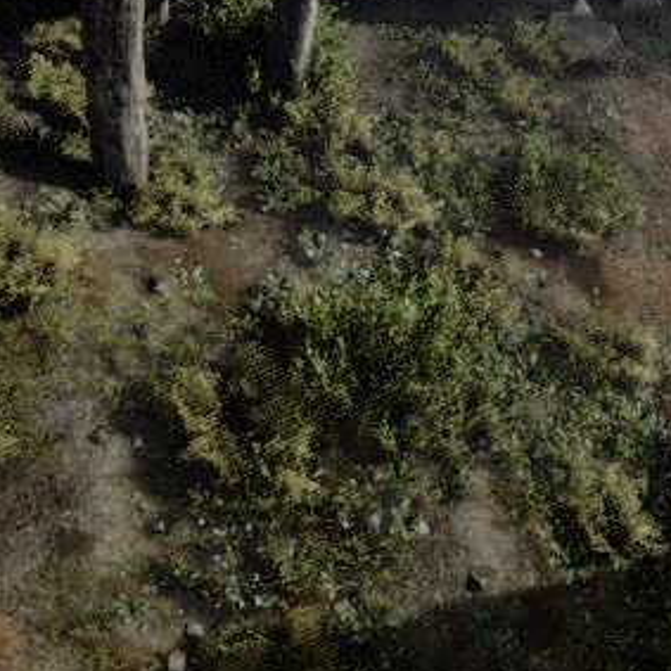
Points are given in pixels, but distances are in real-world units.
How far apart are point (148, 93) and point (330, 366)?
153 inches

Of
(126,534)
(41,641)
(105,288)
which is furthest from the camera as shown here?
(105,288)

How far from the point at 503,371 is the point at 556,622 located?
2104 millimetres

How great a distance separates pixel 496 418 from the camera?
5.75 metres

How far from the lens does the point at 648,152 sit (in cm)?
878

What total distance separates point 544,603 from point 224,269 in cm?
368

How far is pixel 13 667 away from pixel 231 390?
2.10m

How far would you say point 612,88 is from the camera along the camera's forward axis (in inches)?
380

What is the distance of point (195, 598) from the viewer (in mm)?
4698

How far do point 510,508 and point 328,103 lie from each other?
17.0 ft

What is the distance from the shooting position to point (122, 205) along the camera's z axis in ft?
22.2

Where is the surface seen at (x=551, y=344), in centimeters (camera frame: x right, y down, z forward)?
(193, 8, 653)

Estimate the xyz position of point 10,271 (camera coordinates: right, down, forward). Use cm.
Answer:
(-224, -47, 579)

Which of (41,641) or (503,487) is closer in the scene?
(41,641)

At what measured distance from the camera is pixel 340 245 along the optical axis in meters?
6.98

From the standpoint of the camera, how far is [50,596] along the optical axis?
4420 millimetres

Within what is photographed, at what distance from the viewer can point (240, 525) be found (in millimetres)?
5054

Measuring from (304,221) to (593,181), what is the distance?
3.08 meters

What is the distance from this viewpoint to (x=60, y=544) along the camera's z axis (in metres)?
4.67

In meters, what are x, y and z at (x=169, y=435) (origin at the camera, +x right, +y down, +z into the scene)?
(-1.08, 0.66, 5.40)

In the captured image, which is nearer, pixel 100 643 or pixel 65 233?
pixel 100 643

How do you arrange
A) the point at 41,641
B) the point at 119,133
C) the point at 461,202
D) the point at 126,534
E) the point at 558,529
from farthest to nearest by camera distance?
the point at 461,202 → the point at 119,133 → the point at 558,529 → the point at 126,534 → the point at 41,641

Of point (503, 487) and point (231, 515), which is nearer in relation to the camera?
point (231, 515)
